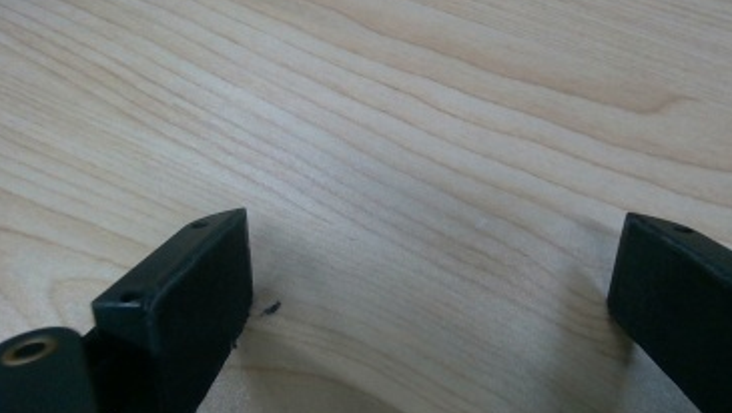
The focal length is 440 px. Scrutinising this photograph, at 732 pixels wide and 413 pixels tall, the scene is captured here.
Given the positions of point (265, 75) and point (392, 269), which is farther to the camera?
point (265, 75)

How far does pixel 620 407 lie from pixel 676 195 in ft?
0.192

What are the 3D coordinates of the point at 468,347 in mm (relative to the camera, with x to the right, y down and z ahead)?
(23, 32, 97)

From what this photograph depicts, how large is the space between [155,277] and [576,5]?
0.155 meters

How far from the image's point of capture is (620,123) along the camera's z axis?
123 millimetres

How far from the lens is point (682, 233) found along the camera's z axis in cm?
7.6

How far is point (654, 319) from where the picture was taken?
75mm

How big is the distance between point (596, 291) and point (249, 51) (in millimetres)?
123

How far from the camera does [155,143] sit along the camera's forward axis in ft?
0.413

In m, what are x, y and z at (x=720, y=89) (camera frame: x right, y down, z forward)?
(0.109, -0.036, 0.128)

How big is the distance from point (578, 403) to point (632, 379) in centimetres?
1.4

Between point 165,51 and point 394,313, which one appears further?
point 165,51

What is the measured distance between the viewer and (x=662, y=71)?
132 millimetres

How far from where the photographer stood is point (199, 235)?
78mm

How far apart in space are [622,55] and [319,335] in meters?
0.126

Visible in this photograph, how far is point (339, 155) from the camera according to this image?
122 millimetres

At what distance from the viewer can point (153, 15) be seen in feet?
0.496

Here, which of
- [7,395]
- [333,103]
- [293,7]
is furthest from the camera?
[293,7]

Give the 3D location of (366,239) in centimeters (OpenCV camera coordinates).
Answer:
(0.0, 0.8, 11.0)

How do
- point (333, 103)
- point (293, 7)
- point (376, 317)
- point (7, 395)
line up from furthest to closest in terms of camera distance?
point (293, 7)
point (333, 103)
point (376, 317)
point (7, 395)

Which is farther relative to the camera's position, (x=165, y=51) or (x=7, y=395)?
(x=165, y=51)

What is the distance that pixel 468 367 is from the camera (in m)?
0.095

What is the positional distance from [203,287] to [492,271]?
0.066 metres
